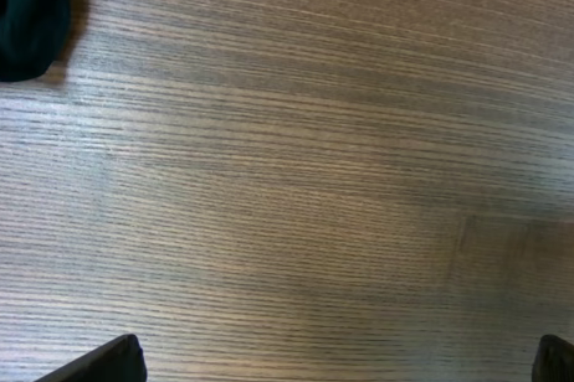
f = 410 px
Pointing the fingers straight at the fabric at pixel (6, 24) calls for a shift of 11 cm left and 7 cm up.
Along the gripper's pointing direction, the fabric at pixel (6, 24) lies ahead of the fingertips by 7 cm.
